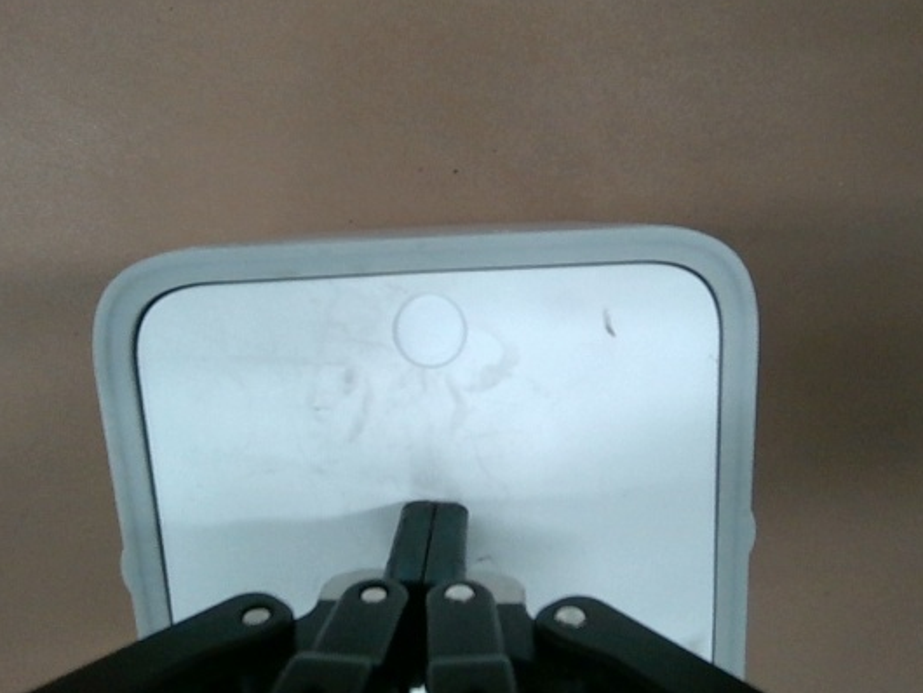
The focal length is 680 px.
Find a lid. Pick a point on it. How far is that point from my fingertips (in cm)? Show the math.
Where the fingertips would meet: pixel (433, 576), depth ≈ 16.4 cm
Lid: pixel (552, 382), depth ≈ 14.7 cm
Forward = object depth − fingertip depth = 14.7 − 16.4 = -1.7 cm
Right of the fingertips ≈ 2.7 cm
Down from the fingertips ≈ -4.9 cm
Straight-line distance = √(forward² + right² + down²) = √((-1.7)² + 2.7² + (-4.9)²) = 5.8 cm
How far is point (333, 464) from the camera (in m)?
0.149
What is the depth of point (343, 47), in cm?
24.5
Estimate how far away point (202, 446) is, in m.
0.146
